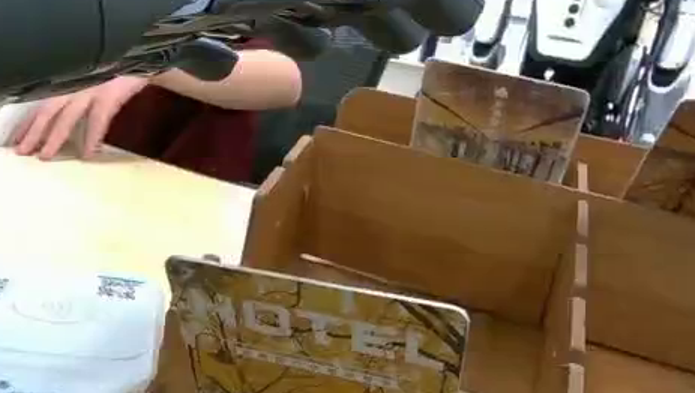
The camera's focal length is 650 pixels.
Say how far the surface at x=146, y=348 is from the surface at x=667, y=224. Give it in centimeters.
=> About 18.2 centimeters.
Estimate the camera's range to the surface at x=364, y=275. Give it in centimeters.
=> About 23.6 centimeters.
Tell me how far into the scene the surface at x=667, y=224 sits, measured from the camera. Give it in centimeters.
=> About 20.8 centimeters.
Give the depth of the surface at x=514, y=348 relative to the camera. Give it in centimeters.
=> About 21.5 centimeters.
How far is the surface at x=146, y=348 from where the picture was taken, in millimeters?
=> About 230 millimeters.
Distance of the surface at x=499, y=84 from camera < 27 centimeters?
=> Yes.
